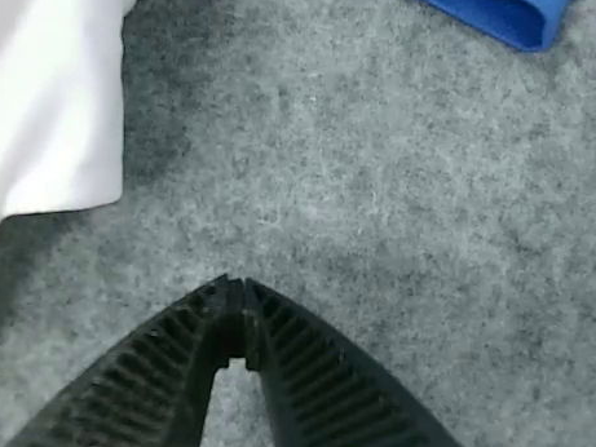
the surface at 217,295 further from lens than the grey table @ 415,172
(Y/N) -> N.
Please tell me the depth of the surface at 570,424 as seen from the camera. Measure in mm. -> Approx. 140 mm.
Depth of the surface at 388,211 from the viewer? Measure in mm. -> Approx. 144 mm.
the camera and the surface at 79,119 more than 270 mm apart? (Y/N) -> N.
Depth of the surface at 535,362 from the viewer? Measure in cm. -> Approx. 14.1 cm.
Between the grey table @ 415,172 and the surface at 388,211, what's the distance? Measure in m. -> Approx. 0.012 m.
